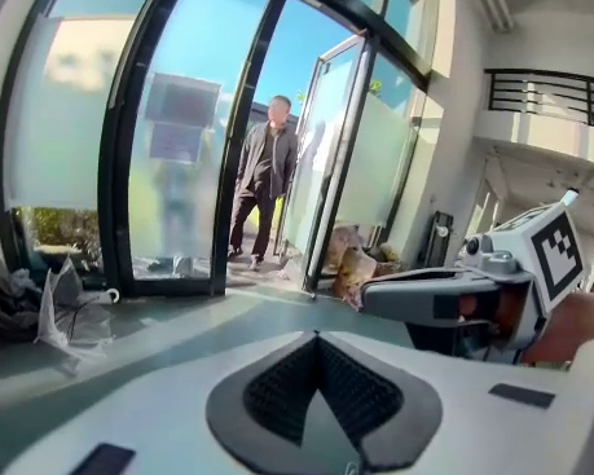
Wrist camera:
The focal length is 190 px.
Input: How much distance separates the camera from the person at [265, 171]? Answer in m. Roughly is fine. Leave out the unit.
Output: 2.08
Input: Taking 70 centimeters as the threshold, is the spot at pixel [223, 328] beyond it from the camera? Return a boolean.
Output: True
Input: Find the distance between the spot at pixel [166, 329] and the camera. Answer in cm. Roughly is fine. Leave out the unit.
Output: 124
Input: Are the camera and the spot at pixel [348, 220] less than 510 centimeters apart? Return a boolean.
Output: True
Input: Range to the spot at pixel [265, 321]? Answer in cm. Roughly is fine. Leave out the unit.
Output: 157
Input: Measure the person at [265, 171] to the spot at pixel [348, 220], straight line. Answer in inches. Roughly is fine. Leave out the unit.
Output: 42
